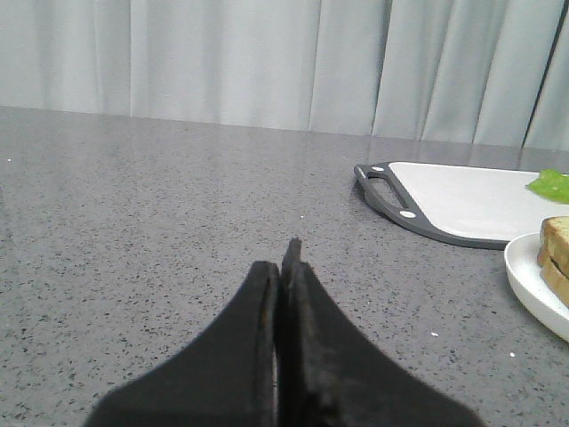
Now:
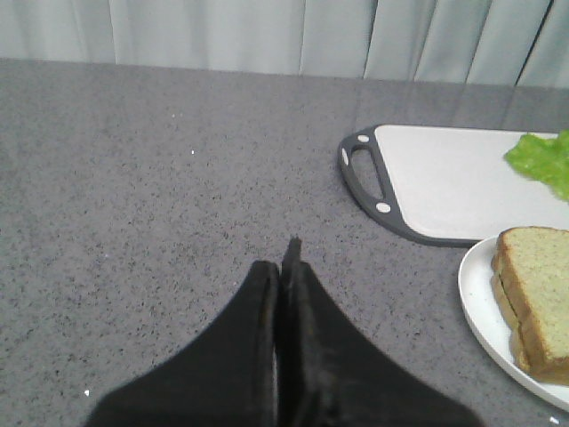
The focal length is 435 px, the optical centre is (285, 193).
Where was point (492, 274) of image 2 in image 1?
[541, 268]
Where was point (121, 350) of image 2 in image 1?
[106, 316]
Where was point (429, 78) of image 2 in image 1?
[437, 138]
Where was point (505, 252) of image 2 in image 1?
[554, 232]
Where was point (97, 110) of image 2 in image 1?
[107, 142]
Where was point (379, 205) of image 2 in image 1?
[402, 212]
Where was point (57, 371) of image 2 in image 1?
[24, 330]
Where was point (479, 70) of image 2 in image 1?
[485, 132]
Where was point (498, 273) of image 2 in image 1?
[549, 258]
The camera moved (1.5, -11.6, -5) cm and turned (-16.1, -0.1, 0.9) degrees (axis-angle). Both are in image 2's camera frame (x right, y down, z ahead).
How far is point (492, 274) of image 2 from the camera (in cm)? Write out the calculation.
Match in image 1: (541, 268)
Lens distortion: small
Corrected for the turn = (541, 268) rotated by (16.1, 0.1, -0.9) degrees = (540, 141)
Parallax in y = 141 - 274 = -133 px
Pixels from centre = 141 - 193 = -52 px
Depth = (focal length · move down - pixels from centre · move ahead) / parallax = (435 · (-11.6) - (-52) · (-5)) / (-133) = (-5046 - 260) / (-133) = -5306 / (-133) = 39.9 cm
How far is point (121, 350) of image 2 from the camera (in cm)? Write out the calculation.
Match in image 1: (106, 316)
Lens distortion: small
Corrected for the turn = (106, 316) rotated by (16.1, 0.1, -0.9) degrees = (115, 193)
Parallax in y = 193 - 350 = -157 px
Pixels from centre = 193 - 193 = 0 px
Depth = (focal length · move down - pixels from centre · move ahead) / parallax = (435 · (-11.6) - 0 · (-5)) / (-157) = (-5046 - 0) / (-157) = -5046 / (-157) = 32.1 cm
